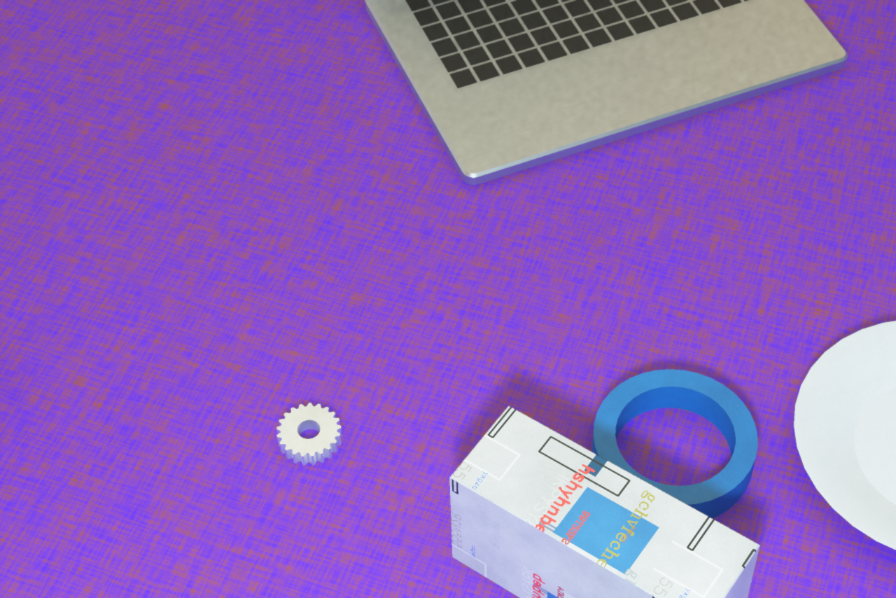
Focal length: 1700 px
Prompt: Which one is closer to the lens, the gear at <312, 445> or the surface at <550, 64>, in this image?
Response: gear at <312, 445>

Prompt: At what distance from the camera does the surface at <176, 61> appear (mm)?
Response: 1338

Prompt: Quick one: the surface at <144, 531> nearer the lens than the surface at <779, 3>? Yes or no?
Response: Yes

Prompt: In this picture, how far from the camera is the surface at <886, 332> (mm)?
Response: 1132

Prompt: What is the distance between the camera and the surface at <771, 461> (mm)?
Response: 1093

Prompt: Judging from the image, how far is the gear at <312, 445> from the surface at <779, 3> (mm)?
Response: 544

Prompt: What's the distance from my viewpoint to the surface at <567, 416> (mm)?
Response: 1118

